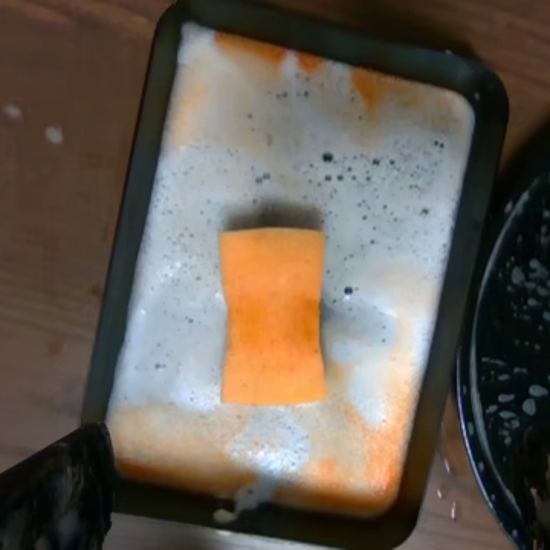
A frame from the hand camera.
The rectangular tray seen at [136, 275], left of the hand or right of it?
Answer: Pretty sure it's left.
What distance is the orange sponge seen at [274, 315] from the robot's fingertips?
Answer: My estimate: 0.173 m.
How far is it, along the gripper's heading, from the fingertips to the rectangular tray seen at [136, 275]?
Answer: Roughly 0.179 m.
